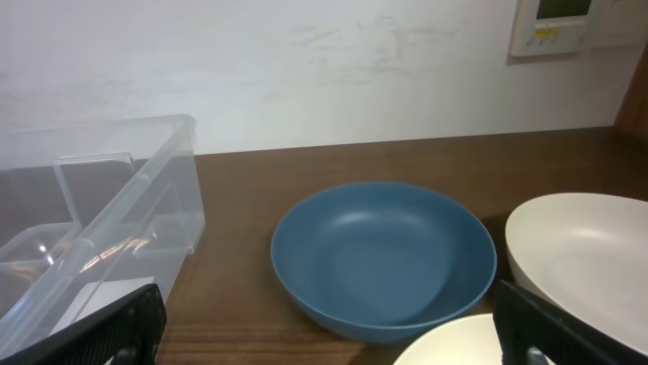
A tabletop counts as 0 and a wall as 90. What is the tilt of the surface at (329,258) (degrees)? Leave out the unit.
7
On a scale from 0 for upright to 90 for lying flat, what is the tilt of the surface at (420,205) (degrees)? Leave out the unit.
30
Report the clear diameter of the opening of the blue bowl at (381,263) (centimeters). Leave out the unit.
19.1
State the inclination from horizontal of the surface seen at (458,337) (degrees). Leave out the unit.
67
